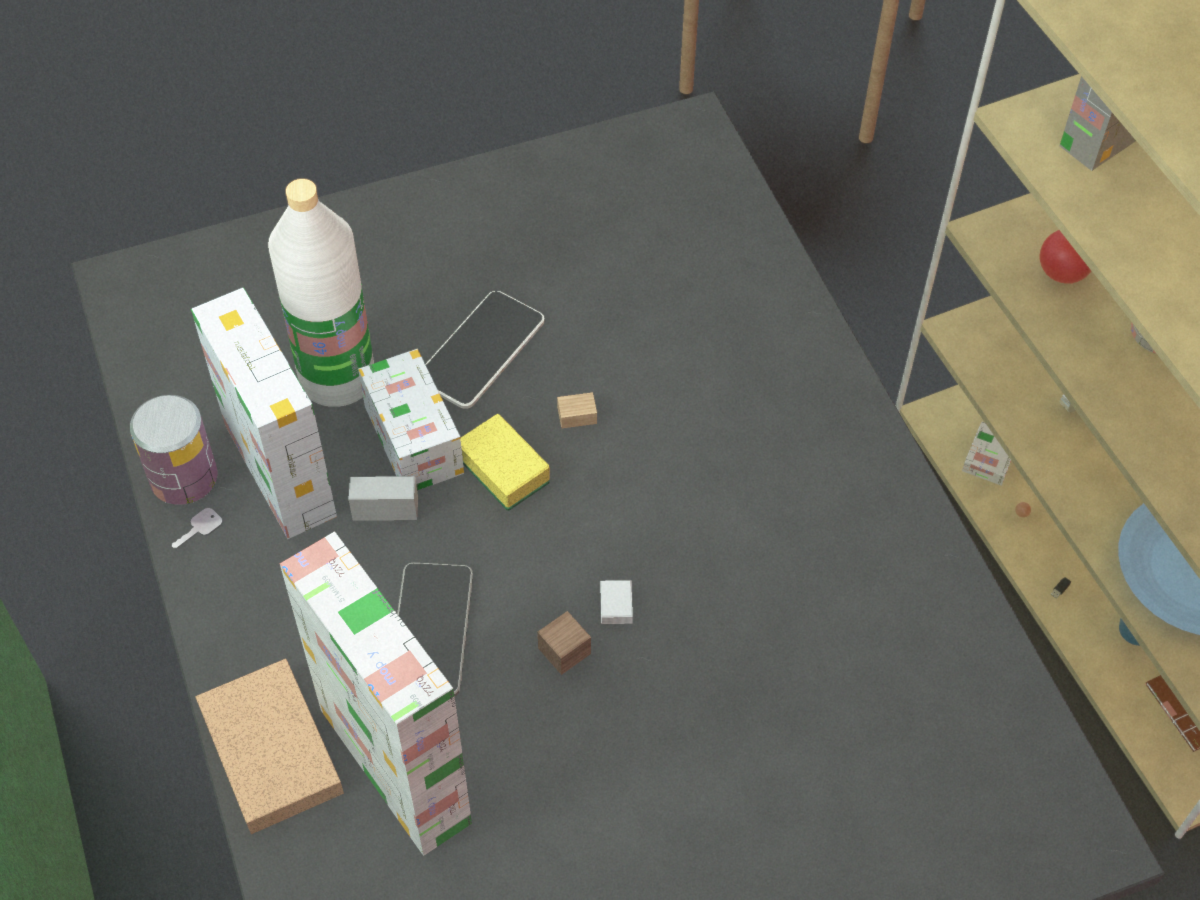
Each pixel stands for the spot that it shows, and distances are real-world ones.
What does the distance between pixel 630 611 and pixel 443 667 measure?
0.201m

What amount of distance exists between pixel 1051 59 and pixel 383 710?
2.654m

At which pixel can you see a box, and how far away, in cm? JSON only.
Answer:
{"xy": [380, 692], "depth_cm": 147.8}

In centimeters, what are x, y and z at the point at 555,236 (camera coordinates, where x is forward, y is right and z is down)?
(214.8, -5.4, -25.9)

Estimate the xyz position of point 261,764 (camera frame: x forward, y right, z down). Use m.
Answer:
(1.726, -0.330, 0.307)

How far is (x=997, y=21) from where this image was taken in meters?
2.391

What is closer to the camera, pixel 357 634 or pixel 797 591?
pixel 357 634

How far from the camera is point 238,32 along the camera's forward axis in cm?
369.0

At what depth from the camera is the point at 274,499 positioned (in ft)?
6.096

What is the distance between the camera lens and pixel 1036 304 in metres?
2.649

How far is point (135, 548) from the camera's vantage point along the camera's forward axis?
117.55 inches

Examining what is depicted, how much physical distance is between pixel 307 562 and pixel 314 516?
1.160 ft

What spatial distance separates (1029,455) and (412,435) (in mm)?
1256

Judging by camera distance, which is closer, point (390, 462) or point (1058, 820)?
point (1058, 820)

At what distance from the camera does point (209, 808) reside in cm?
272.5

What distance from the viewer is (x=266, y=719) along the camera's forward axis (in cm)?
175.3

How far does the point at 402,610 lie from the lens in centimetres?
184.7

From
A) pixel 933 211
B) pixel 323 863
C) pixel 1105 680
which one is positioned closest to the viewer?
pixel 323 863
